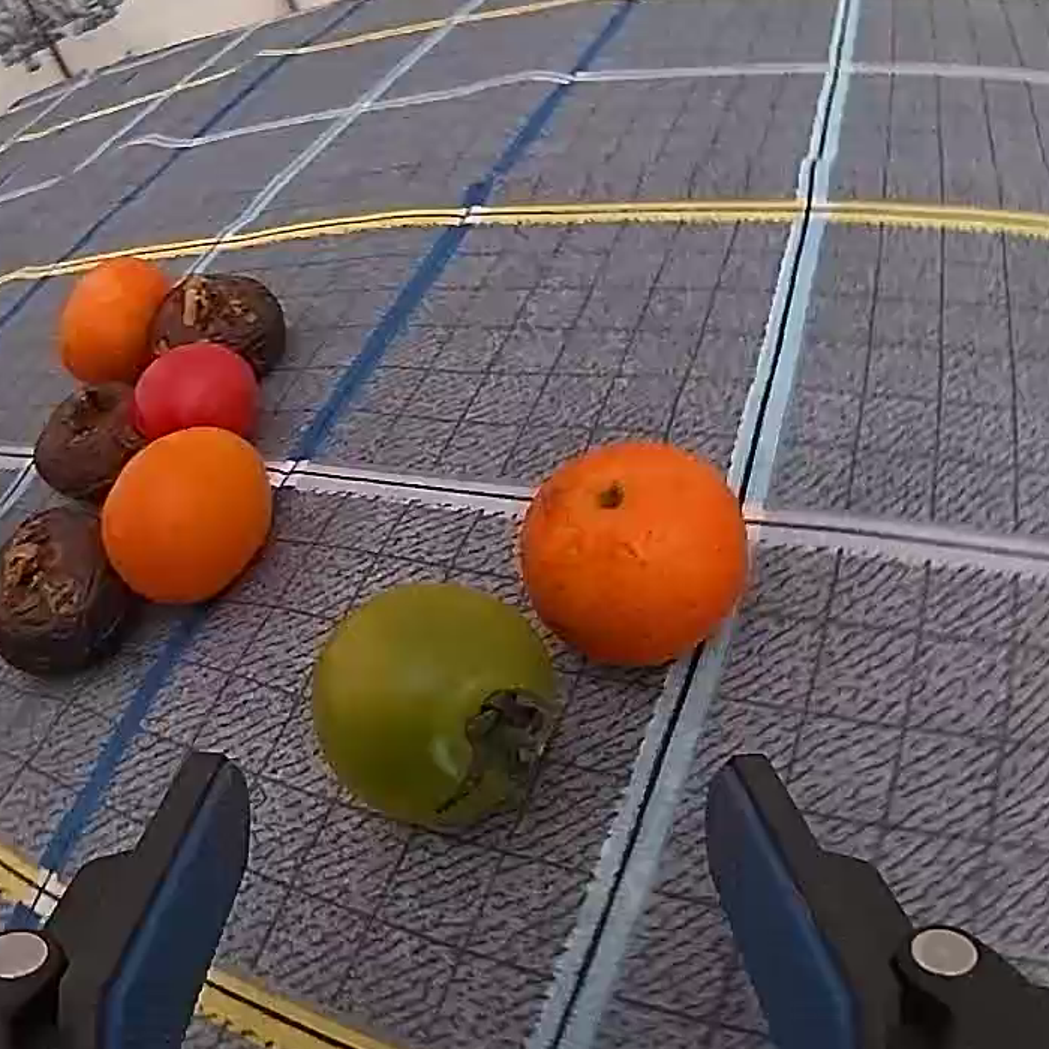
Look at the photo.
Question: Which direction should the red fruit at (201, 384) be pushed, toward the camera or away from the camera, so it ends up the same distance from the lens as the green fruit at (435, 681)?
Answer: Toward the camera

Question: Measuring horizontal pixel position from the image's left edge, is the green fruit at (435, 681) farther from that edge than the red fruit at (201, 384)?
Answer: Yes

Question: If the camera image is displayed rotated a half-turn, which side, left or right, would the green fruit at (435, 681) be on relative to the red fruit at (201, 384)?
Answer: Left

